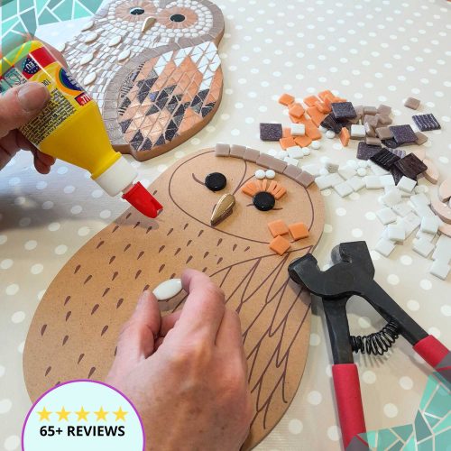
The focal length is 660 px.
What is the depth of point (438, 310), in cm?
39.7
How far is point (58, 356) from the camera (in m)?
0.374
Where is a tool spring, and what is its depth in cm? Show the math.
Pixel: (376, 340)
Edges: (353, 349), (398, 331)
Span in pixels = √((398 - 353)² + (349 - 331)²) = 48 px
Actual span ≈ 2.8 cm
Depth = focal length × actual span / span in pixels = 660 × 2.8 / 48 = 38.5 cm
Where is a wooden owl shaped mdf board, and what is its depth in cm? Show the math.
Pixel: (161, 260)
Edges: (32, 325), (316, 243)
Span in pixels = √((316 - 32)² + (325 - 243)²) = 296 px
Actual span ≈ 18.0 cm
Depth = focal length × actual span / span in pixels = 660 × 18.0 / 296 = 40.1 cm
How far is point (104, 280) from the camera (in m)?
0.402
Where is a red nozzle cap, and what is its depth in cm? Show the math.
Pixel: (142, 200)
Edges: (129, 190), (158, 213)
Span in pixels = √((158 - 129)² + (213 - 190)²) = 37 px
Actual span ≈ 2.3 cm
Depth = focal length × actual span / span in pixels = 660 × 2.3 / 37 = 41.0 cm
